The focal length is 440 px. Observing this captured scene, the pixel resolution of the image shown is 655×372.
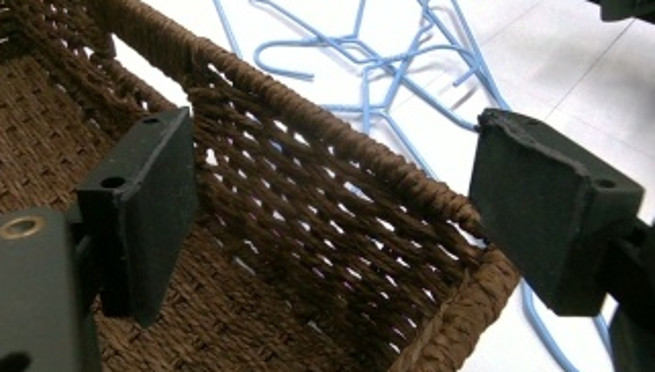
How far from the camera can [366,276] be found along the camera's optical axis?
0.175 m

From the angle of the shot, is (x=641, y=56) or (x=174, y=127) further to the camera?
(x=641, y=56)

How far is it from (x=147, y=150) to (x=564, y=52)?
1.551 ft

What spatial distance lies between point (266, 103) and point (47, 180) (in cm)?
17.1

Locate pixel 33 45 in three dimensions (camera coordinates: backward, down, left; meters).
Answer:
(-0.322, -0.106, 0.224)

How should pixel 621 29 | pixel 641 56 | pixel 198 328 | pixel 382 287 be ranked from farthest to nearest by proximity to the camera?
pixel 621 29 > pixel 641 56 > pixel 198 328 > pixel 382 287

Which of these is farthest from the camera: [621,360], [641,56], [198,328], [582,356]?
[641,56]

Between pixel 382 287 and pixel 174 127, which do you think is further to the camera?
pixel 382 287

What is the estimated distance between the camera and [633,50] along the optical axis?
0.473 meters

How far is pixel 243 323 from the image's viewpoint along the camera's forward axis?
218 millimetres

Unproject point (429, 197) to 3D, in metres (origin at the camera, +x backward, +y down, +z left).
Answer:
(-0.137, 0.003, -0.031)

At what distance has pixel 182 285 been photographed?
8.93 inches

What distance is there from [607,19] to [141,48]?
335mm

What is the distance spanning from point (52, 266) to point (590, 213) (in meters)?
0.086

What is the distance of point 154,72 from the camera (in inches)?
13.58

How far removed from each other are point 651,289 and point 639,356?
0.034 feet

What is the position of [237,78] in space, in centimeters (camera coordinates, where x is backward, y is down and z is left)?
(-17.4, -4.3, 3.6)

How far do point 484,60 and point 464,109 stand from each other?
0.089m

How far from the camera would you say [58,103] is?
301 millimetres

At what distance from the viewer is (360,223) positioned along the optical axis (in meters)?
0.164

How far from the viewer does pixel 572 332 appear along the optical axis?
9.71 inches

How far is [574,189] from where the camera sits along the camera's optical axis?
0.078 metres

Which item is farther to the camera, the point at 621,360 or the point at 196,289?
the point at 196,289
